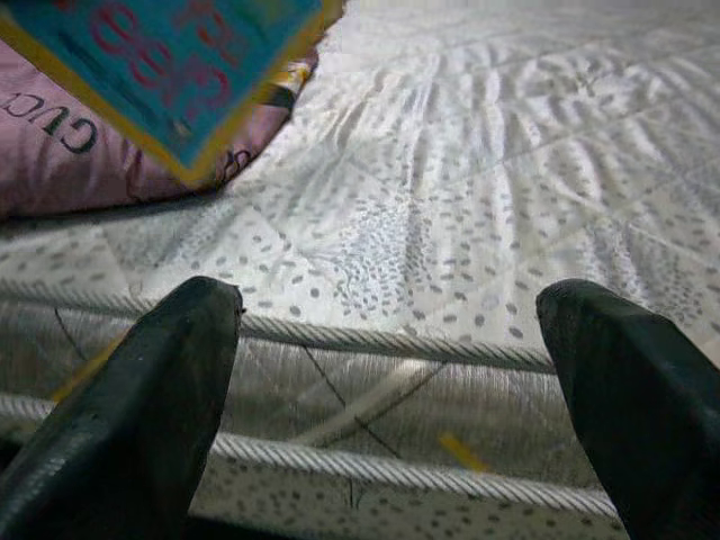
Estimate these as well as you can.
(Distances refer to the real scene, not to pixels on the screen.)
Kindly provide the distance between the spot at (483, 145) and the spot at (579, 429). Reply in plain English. Roughly 374 mm in a straight line.
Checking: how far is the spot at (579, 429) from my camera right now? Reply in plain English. Around 87 mm.
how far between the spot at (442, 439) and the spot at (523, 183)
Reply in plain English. 222 mm
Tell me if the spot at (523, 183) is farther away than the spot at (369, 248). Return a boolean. True
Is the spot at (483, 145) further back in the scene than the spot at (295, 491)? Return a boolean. True
